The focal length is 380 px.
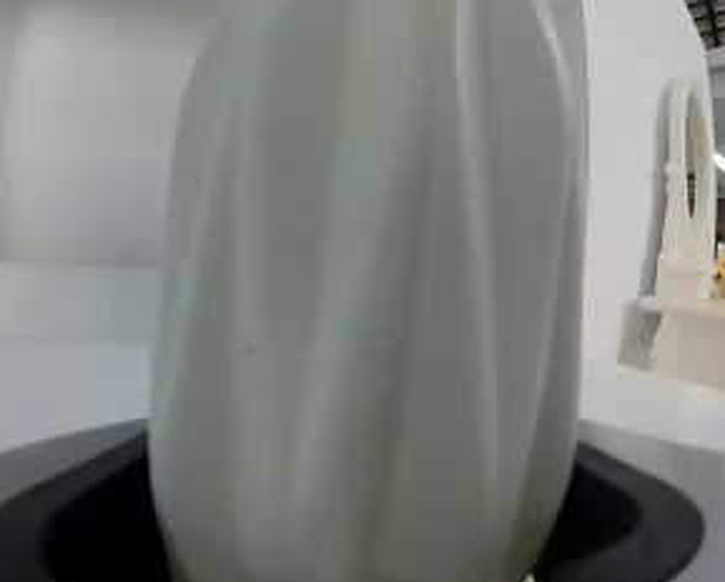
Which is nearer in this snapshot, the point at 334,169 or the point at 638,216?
the point at 334,169

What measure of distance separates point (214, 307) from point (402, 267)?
3.9 centimetres

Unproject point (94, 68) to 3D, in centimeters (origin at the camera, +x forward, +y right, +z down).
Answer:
(34.0, -32.1, -25.7)

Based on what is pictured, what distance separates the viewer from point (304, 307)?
0.074 m

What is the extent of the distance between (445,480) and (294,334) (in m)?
0.043

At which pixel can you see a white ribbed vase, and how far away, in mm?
(362, 299), 71 mm

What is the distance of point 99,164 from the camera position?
0.372 m

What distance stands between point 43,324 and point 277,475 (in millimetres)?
414

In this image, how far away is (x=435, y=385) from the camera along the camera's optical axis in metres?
0.073

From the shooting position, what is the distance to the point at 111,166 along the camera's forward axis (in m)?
0.379

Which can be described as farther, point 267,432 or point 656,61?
point 656,61

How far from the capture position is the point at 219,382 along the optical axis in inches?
3.05

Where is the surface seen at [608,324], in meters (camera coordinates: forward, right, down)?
(1.019, 0.718, 0.115)

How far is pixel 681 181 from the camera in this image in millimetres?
1014

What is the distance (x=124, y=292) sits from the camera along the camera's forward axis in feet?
1.244

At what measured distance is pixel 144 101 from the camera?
38.0cm

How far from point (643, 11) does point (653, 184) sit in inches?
22.81

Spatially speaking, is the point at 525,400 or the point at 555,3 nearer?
the point at 525,400
